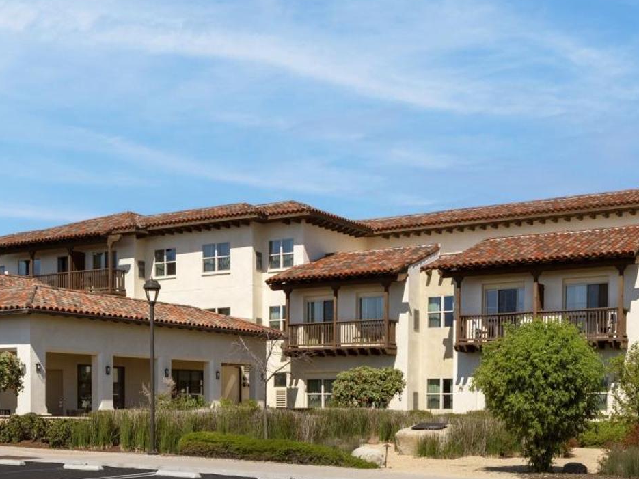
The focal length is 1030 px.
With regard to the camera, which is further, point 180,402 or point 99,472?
point 180,402

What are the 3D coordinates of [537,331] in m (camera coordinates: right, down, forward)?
(4.91, 2.08, 23.31)

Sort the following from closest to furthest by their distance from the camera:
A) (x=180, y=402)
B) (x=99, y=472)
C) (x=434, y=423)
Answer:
(x=99, y=472) < (x=434, y=423) < (x=180, y=402)

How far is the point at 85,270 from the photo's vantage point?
50.8 metres

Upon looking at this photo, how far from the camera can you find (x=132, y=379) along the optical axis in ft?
142

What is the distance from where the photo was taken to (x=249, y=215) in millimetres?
45375

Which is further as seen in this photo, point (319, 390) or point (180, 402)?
point (319, 390)

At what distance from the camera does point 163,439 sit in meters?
28.8

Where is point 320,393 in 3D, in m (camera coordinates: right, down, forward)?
(0.06, 6.68, 44.73)

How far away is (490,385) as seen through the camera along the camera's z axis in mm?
23065

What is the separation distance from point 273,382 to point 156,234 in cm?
936

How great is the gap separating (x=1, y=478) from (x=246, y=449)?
21.0 ft

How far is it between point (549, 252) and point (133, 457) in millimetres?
19486

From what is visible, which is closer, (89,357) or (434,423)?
(434,423)

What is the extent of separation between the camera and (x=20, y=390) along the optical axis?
3348cm

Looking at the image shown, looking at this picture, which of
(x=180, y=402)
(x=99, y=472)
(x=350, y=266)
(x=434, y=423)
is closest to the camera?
(x=99, y=472)

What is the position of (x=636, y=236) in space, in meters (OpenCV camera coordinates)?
(11.74, -0.12, 38.28)

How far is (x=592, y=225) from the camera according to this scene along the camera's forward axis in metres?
42.4

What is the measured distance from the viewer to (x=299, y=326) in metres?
44.7

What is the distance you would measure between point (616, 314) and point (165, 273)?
848 inches

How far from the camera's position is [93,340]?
36507 millimetres

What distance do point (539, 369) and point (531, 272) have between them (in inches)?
717

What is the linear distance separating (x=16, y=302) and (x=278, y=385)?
50.7 feet
